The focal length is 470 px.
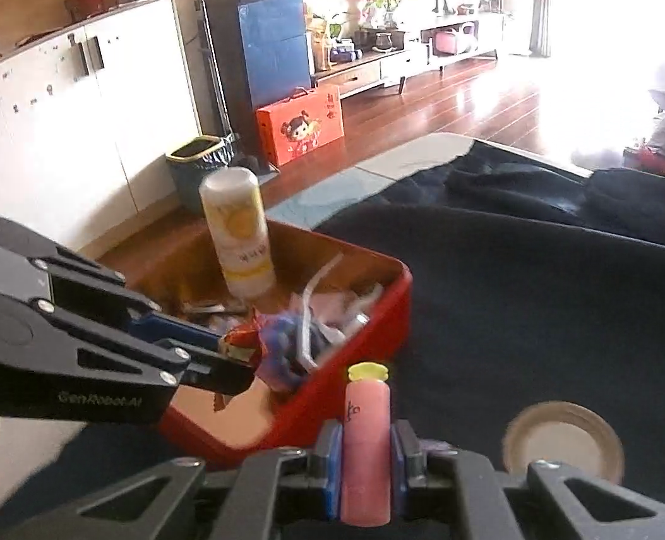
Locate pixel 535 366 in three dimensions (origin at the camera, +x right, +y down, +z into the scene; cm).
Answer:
(15.1, 7.0, 32.2)

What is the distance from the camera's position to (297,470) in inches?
3.78

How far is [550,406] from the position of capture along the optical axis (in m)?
0.268

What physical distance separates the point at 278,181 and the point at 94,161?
2.924 ft

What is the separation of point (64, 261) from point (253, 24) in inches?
87.00

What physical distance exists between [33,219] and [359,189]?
165.4cm

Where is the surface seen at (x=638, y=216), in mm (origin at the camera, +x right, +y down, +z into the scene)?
(320, -65, 419)

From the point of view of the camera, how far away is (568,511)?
0.202 ft

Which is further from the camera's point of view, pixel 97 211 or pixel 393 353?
pixel 97 211

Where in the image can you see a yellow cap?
(368,372)

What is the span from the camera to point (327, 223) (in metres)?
0.498

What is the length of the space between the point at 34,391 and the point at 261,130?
230.2 cm

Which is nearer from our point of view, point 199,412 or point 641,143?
point 199,412

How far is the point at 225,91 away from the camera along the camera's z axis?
2246 millimetres

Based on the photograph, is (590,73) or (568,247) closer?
(568,247)

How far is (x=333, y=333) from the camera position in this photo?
279 millimetres

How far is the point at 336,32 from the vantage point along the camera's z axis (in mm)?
2789

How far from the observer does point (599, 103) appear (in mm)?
3032
